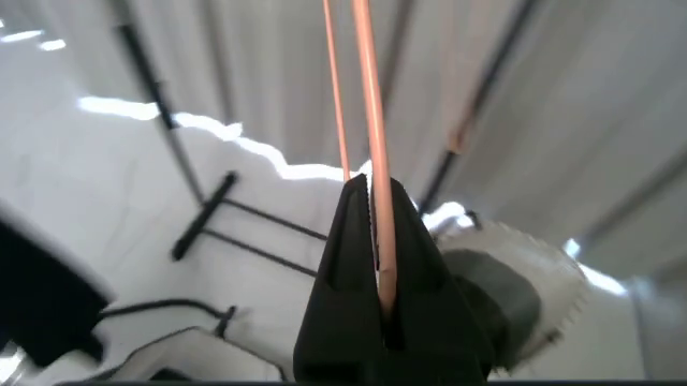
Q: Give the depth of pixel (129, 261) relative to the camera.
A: 46.9in
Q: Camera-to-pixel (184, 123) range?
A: 59.8in
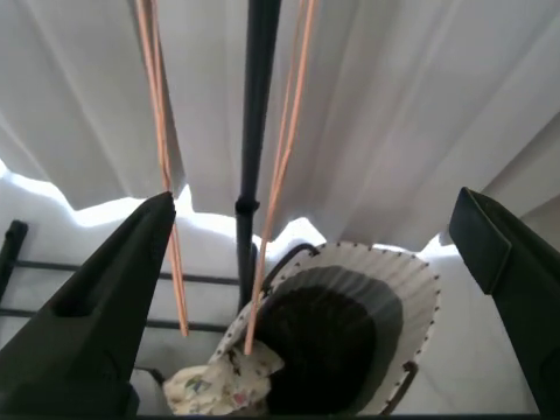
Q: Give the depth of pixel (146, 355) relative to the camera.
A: 42.8in
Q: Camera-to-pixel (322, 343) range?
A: 44.8in
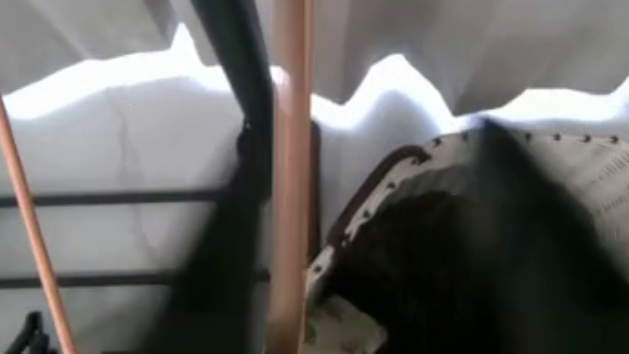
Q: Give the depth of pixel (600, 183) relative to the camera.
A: 28.8in
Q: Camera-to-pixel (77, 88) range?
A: 43.7in
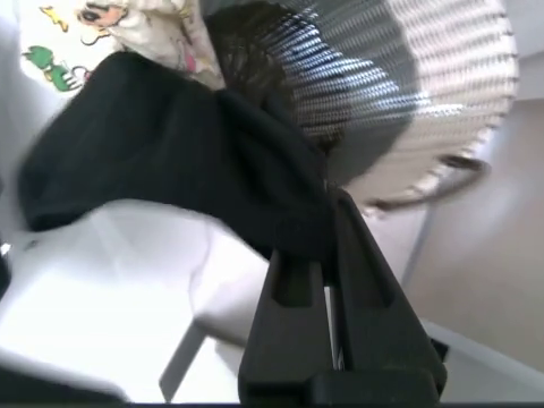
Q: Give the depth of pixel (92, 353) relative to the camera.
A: 28.2in
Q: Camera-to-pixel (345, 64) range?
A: 27.8in
